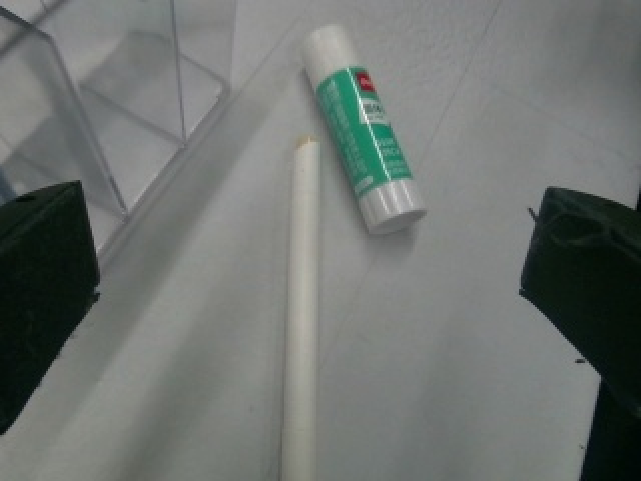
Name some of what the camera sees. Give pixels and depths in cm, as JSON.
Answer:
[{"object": "capped pen", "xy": [303, 301], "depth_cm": 16.6}, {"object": "green label", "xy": [363, 129], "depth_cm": 18.3}]

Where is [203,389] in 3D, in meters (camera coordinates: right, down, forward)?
(-0.043, 0.054, 0.155)

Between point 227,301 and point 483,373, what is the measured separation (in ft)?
0.35

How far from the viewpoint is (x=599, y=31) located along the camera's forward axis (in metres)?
0.28

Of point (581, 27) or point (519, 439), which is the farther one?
point (581, 27)

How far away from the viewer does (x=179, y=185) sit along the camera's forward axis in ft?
0.59

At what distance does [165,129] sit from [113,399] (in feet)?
0.36

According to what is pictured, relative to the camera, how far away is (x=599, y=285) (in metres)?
0.07

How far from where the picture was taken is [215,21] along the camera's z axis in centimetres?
15.7

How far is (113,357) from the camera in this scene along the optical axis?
151mm

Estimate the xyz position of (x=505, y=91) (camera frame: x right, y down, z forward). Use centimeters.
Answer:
(9.9, -8.1, 24.4)

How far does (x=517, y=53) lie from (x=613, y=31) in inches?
2.97

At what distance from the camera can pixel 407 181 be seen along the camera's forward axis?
0.588 feet

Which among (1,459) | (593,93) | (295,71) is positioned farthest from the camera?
(593,93)

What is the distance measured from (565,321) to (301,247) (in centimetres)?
10.6

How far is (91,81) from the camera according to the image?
0.344 ft

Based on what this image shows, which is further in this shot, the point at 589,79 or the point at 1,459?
the point at 589,79

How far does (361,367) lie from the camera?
0.17 m
